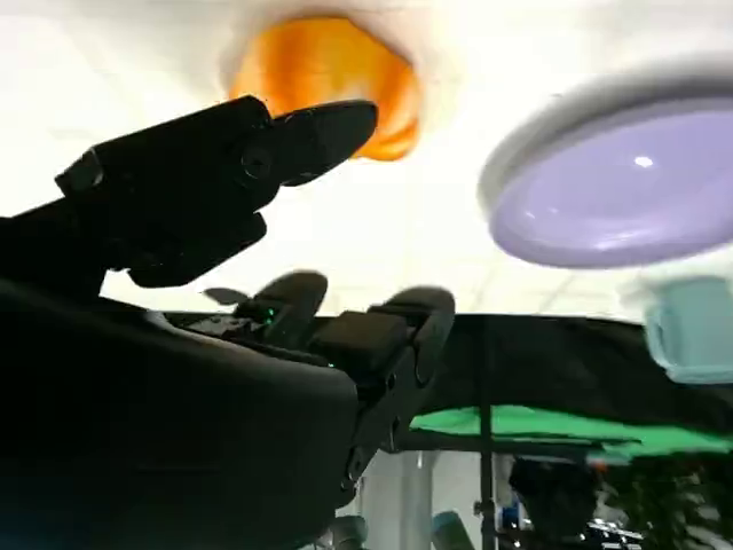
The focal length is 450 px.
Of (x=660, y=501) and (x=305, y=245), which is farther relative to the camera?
(x=660, y=501)

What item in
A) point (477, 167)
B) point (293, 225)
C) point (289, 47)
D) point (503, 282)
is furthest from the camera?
point (503, 282)

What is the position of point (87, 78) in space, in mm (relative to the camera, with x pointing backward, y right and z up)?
(-233, -146, 106)

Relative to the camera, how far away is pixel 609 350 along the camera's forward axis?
37.02 inches

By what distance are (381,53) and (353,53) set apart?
0.014 meters

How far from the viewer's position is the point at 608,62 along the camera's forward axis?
0.725 ft

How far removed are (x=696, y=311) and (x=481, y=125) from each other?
0.351 meters

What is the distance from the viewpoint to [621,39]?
209 mm

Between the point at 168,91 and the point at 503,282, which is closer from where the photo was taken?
the point at 168,91

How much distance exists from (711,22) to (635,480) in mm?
4780

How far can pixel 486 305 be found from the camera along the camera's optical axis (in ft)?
1.878

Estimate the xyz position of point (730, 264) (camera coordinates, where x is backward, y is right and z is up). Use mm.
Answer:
(-428, 350, 15)

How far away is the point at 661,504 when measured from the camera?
388.0 centimetres

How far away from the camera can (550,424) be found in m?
0.982

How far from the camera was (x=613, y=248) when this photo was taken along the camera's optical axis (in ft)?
1.237

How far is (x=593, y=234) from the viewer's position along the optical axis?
369 mm

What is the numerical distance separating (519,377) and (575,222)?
633mm

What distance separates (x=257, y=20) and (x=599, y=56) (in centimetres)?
16.5

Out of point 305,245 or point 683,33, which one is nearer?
point 683,33

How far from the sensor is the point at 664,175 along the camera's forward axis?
0.301 meters

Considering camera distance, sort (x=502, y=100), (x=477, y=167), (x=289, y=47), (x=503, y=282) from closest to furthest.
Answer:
(x=289, y=47) < (x=502, y=100) < (x=477, y=167) < (x=503, y=282)

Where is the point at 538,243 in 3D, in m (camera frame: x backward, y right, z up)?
(-0.378, 0.145, 0.030)

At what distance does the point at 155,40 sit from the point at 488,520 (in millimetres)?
858
